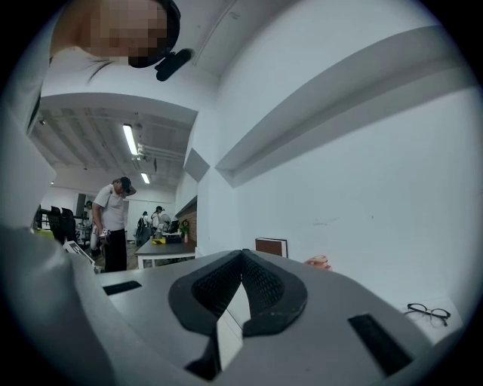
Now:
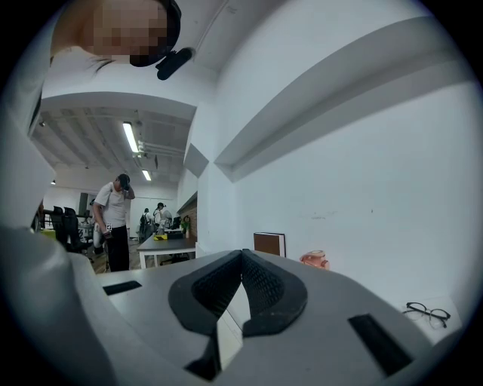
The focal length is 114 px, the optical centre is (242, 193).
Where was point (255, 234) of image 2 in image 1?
[257, 240]
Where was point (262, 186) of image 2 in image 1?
[263, 192]
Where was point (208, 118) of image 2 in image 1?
[209, 123]
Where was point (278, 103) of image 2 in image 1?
[281, 111]
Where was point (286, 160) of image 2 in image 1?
[288, 166]
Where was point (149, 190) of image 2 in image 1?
[148, 193]
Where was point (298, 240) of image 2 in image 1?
[300, 245]
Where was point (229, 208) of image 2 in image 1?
[230, 213]
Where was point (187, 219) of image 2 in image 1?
[186, 223]
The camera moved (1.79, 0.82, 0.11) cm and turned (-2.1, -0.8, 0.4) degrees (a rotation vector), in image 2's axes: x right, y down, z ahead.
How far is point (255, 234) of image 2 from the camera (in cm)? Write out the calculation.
In image 1: (257, 240)
Lens distortion: small
With the camera's turn undone = (257, 240) rotated by (2.1, 0.8, -0.4) degrees = (259, 235)
Parallax in x = 259 - 255 = 4 px, too small to triangulate
Estimated depth ≈ 53.6 cm
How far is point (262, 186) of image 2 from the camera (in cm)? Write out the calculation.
In image 1: (263, 192)
Lens distortion: small
With the camera's turn undone = (263, 192) rotated by (2.1, 0.8, -0.4) degrees = (265, 188)
Parallax in x = 265 - 262 = 3 px, too small to triangulate
Estimated depth ≈ 59.7 cm
